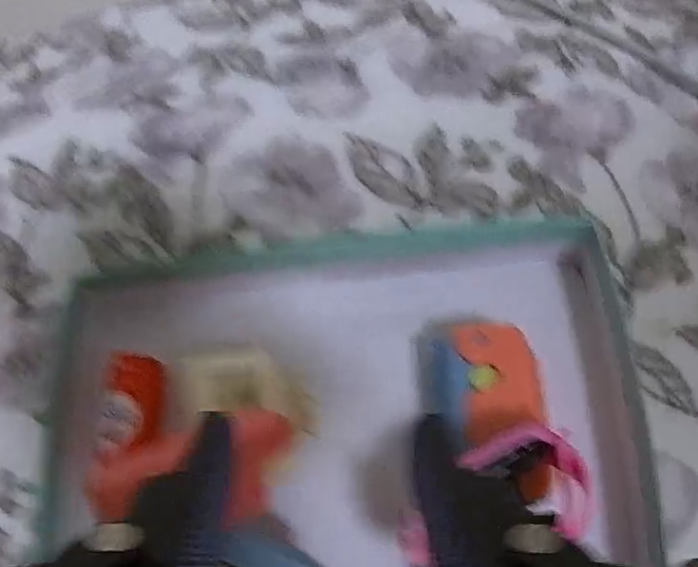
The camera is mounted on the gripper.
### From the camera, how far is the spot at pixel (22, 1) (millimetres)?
Around 389 millimeters.

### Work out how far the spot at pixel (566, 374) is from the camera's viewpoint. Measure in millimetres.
Around 230 millimeters.

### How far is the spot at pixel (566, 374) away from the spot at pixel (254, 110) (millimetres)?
Around 219 millimeters.

